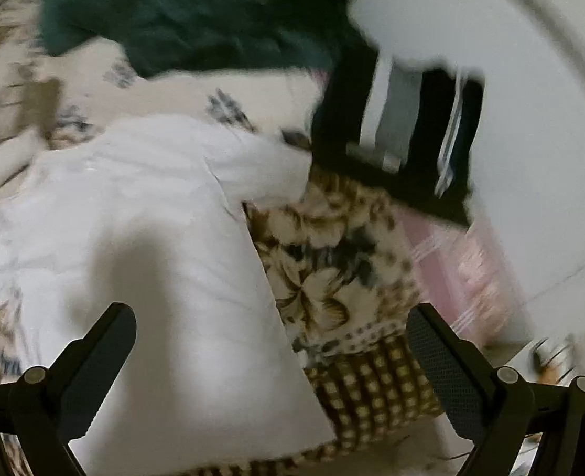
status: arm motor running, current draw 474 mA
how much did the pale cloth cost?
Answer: can't tell from a photo
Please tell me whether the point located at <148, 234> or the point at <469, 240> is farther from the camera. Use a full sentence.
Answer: Measured from the camera, the farther of the point located at <148, 234> and the point at <469, 240> is the point at <469, 240>.
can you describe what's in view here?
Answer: a large pale piece of cloth, probably a garment, is spread out on a patterned cover with brown flowers and a dotted border. there's dark green fabric at the top and a black and grey item near the upper right. two black gripper fingers reach in from the bottom, and the right side is blurry.
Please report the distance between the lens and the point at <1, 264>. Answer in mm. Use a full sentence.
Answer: Relative to the camera, the point at <1, 264> sits at a depth of 381 millimetres.
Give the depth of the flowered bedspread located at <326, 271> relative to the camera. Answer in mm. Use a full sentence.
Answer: The depth of the flowered bedspread located at <326, 271> is 463 millimetres.
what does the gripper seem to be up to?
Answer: it looks like it's about to handle or fold some clothes laid out on a bed.
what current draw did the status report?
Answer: 474 mA
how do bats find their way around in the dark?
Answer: many bats make high-pitched calls and listen for the echoes.
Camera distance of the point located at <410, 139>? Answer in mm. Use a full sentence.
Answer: The distance between the lens and the point located at <410, 139> is 494 millimetres.
